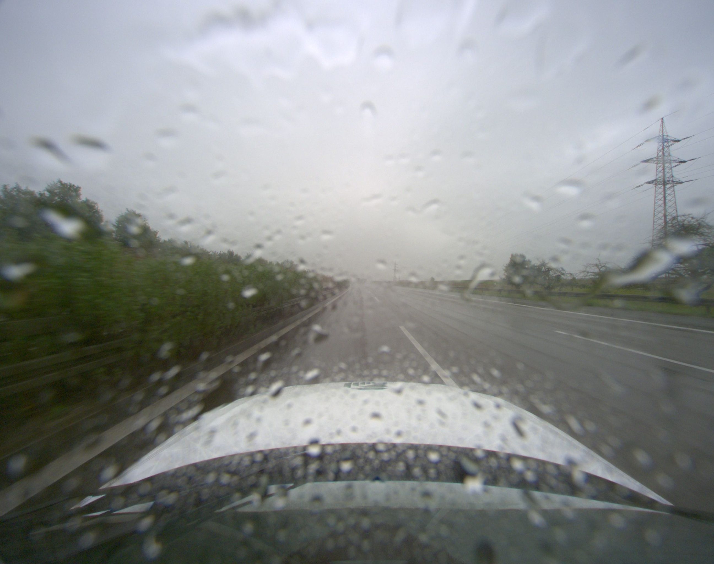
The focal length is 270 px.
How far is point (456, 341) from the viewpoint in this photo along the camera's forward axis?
6523 mm

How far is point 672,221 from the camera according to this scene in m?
25.7

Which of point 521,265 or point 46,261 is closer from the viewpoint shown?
point 46,261

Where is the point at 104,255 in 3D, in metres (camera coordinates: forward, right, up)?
(3.79, -3.65, 0.35)

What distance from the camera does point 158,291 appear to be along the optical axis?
14.5 feet

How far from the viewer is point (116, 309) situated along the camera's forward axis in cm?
381

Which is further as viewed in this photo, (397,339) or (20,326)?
(397,339)

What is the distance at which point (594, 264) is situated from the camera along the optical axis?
35.0 metres

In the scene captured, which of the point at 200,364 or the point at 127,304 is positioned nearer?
the point at 127,304

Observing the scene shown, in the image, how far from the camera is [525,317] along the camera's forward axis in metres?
10.8

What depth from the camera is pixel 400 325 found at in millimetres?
9266

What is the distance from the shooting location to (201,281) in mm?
6096

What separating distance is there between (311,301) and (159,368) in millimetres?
11901

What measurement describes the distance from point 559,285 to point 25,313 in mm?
54280

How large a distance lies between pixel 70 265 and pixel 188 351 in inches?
93.3

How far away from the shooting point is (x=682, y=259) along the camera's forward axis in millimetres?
24178

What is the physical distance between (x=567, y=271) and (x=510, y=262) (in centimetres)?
1338

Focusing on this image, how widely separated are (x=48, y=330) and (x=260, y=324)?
5.14 m

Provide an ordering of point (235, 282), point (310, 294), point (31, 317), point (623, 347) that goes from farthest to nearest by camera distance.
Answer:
point (310, 294) > point (235, 282) > point (623, 347) > point (31, 317)

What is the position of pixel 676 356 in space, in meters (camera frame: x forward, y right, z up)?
(4.99, 5.87, -1.40)

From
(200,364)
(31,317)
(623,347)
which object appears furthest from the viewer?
(623,347)

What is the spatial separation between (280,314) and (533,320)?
993 centimetres

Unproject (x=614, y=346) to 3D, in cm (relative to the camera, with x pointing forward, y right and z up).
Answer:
(588, 556, -144)
